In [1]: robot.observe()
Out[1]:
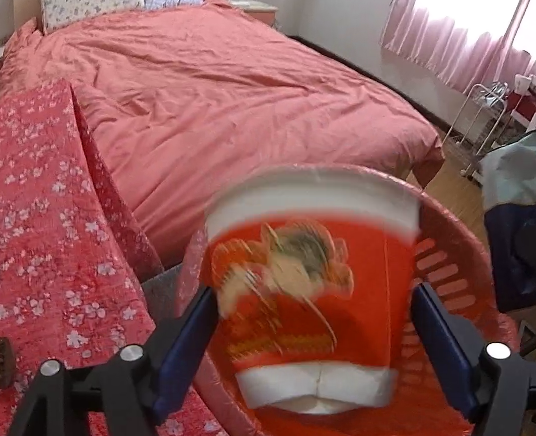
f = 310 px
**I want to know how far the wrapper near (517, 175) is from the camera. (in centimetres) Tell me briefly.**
Around 12.4 cm.

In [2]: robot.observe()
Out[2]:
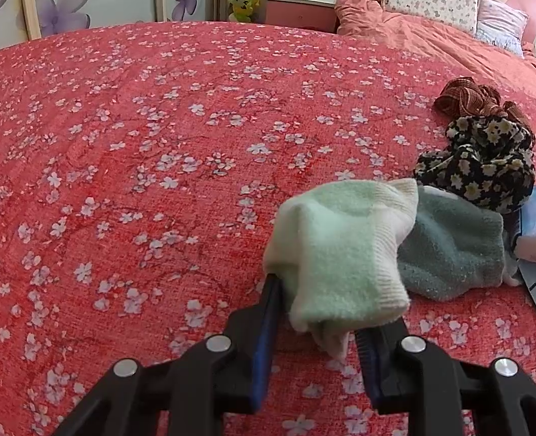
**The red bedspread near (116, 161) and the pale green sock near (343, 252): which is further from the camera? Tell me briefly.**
the red bedspread

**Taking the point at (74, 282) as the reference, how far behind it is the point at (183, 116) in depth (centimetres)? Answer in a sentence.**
The point at (183, 116) is farther by 8.1 cm.

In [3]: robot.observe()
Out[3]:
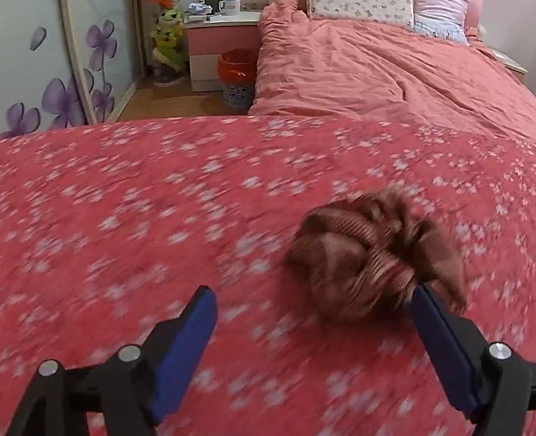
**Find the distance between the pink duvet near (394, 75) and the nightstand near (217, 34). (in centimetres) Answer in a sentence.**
They're about 100.9 cm apart.

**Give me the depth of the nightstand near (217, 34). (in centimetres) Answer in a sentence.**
It's about 147.0 cm away.

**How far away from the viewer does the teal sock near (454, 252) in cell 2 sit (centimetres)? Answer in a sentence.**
I'd say 12.4 cm.

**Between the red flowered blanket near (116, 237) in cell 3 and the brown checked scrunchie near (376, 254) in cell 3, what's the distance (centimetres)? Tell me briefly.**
About 15.2 cm.

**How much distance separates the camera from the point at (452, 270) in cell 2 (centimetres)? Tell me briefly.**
About 12.2 cm.

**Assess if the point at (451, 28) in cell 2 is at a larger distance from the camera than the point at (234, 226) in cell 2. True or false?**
true

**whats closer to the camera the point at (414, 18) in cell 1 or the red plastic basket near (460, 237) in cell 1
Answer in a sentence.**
The red plastic basket near (460, 237) in cell 1 is closer.

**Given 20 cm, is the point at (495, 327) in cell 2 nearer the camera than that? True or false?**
true

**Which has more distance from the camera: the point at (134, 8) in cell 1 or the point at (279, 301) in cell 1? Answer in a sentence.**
The point at (134, 8) in cell 1 is further away.

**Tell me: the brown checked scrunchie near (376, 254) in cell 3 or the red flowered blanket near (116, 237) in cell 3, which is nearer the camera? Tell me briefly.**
The brown checked scrunchie, it seems.

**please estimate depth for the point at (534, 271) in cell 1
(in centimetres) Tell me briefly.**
10.4 cm, roughly.

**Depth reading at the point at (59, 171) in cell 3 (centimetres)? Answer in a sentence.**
The depth is 21.9 cm.

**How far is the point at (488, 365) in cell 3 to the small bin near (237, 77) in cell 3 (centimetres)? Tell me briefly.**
roughly 160.6 cm

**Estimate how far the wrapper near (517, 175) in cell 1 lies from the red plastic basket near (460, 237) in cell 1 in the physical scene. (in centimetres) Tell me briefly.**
~14.6 cm

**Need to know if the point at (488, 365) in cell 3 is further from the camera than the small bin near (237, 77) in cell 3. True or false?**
false

